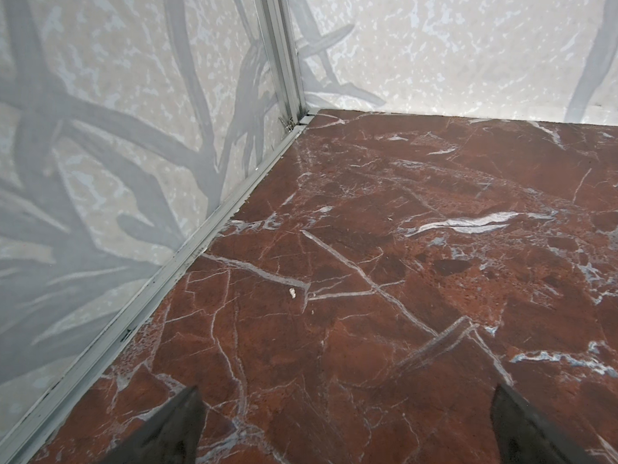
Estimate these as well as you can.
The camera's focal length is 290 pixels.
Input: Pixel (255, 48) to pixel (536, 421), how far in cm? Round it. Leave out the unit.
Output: 46
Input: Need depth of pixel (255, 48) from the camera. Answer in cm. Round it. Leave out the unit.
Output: 41
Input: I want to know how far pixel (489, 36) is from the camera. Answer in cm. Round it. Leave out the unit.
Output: 32
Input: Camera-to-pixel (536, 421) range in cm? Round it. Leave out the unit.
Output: 7
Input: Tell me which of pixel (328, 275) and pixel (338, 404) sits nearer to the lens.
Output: pixel (338, 404)
